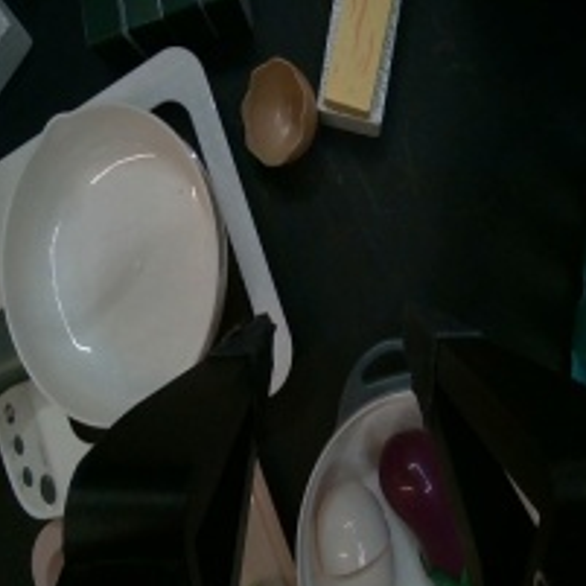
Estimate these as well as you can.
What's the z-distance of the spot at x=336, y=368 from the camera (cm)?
26.8 centimeters from the camera.

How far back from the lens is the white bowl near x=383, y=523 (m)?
0.244 meters from the camera.

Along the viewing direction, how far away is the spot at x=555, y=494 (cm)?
About 7.3 centimeters.

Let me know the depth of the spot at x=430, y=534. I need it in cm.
Close to 23.2 centimeters.

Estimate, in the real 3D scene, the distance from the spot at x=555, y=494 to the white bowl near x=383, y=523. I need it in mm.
It's about 184 millimeters.

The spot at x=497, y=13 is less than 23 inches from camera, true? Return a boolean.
True

